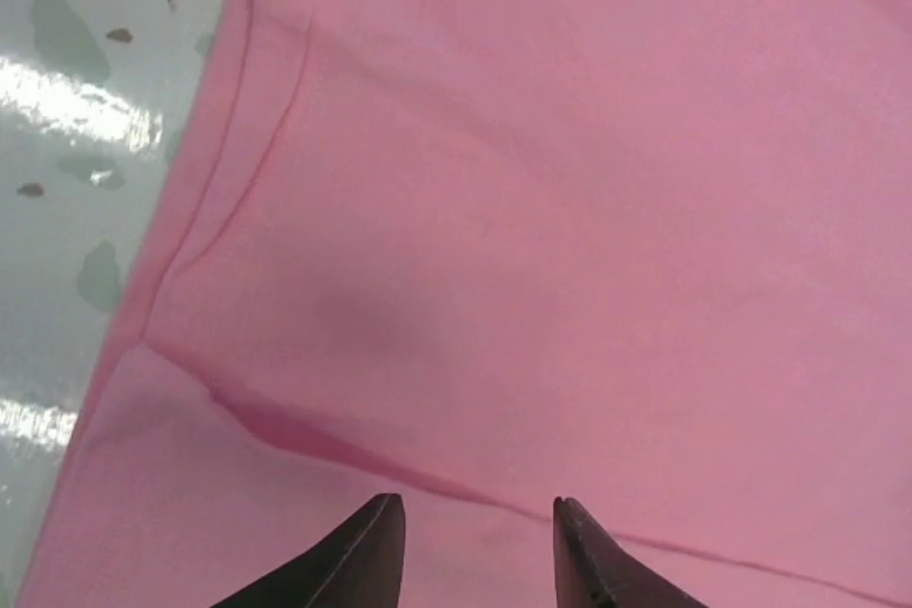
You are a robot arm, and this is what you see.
[request] The pink cloth at (676,263) is to the right of the end effector, true?
[reply] Yes.
[request] Would the hand remain short of the pink cloth at (676,263) following a 30 cm forward move along its axis?
[reply] No.
